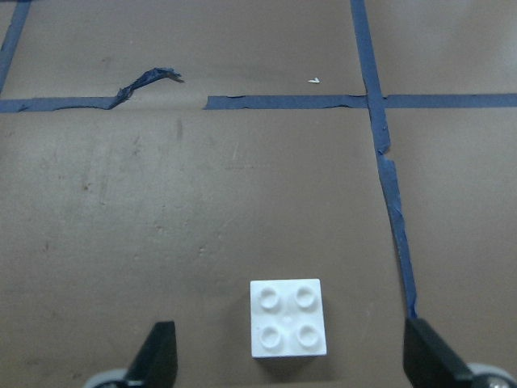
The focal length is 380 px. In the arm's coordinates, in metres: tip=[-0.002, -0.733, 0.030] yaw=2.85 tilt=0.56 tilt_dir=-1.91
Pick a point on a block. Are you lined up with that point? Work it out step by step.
Block: at (287, 325)
Where the gripper would land: (287, 329)
Error right in the image ≈ -0.001 m
Error up in the image ≈ 0.002 m
Image right, in the arm's axes = (cos(yaw), sin(yaw)) = (cos(2.85), sin(2.85)) = (-0.958, 0.287)
Image up, in the arm's axes = (-sin(yaw), cos(yaw)) = (-0.287, -0.958)
Move = error right × image right + error up × image up = -0.001 × (-0.958, 0.287) + 0.002 × (-0.287, -0.958) = (0.000, -0.002) m
Goal = tip + move = (-0.002, -0.733) + (0.000, -0.002) = (-0.002, -0.735) m
Distance to move = √(0.000² + (-0.002)²) = 0.002 m
Lined up (within 0.02 m)? 0.002 < 0.02, so yes
